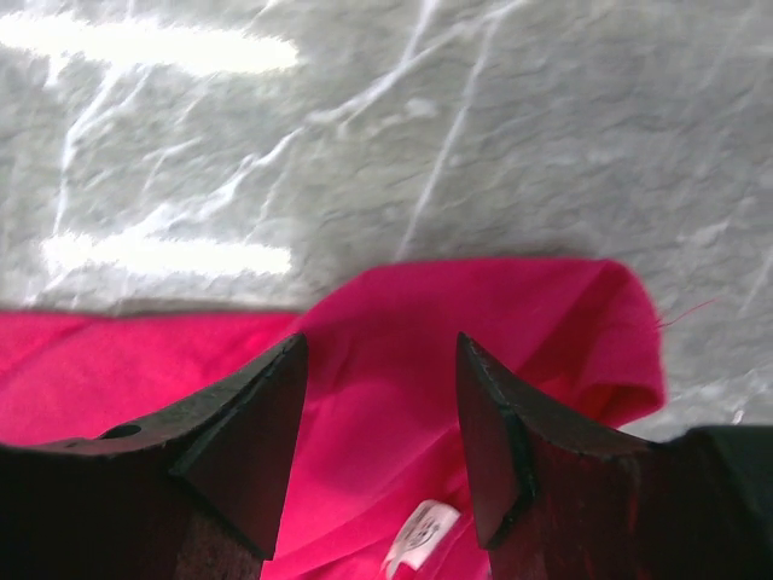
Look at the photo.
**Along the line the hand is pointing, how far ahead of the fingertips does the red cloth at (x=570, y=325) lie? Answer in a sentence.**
The axial distance from the jaws to the red cloth at (x=570, y=325) is 0.6 centimetres.

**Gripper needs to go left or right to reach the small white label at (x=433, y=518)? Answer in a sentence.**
The lateral correction needed for the small white label at (x=433, y=518) is to the right.

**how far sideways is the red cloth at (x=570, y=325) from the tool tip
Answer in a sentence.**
I need to move sideways to line up with the red cloth at (x=570, y=325), and the move is 6.1 centimetres right.

